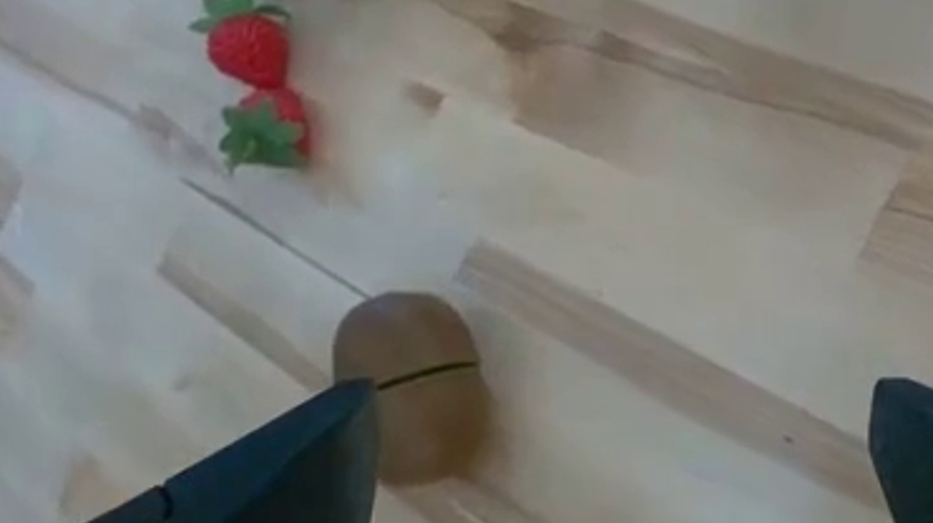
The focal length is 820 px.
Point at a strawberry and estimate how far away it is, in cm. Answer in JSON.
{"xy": [242, 26], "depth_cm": 34.9}
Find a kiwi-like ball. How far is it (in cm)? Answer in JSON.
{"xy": [406, 343], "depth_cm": 26.4}
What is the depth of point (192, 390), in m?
0.36
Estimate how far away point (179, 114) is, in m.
0.40
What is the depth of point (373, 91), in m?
0.34
